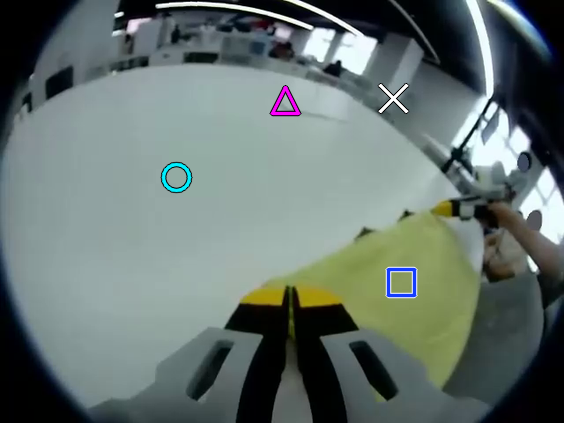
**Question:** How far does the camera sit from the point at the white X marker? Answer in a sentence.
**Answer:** It's roughly 2.864 meters from the lens.

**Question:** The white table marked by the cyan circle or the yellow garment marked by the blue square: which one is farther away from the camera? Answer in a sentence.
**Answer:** The farther one is the white table.

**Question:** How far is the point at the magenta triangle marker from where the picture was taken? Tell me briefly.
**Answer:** About 0.447 meters from the camera.

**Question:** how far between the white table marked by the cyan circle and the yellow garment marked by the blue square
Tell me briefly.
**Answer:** 0.245 meters or so.

